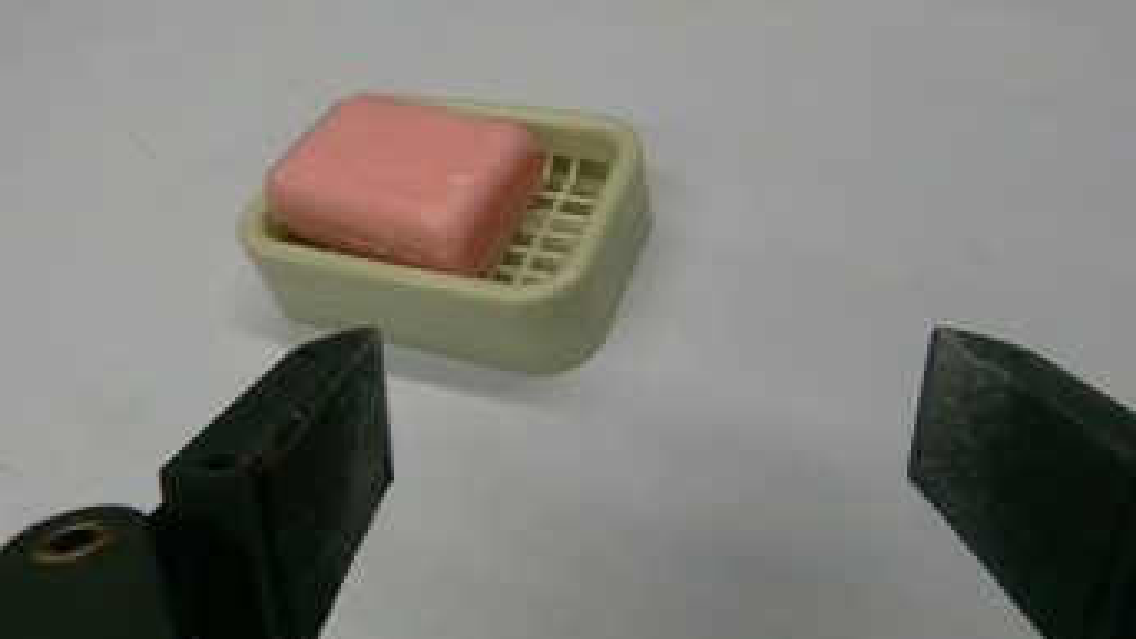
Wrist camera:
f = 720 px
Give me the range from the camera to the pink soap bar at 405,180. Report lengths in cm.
21.3 centimeters.

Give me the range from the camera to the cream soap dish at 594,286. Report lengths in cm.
20.9 centimeters.

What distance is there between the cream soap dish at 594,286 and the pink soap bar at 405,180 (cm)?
6.4 centimeters.

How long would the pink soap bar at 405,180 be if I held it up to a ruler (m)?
0.079 meters.

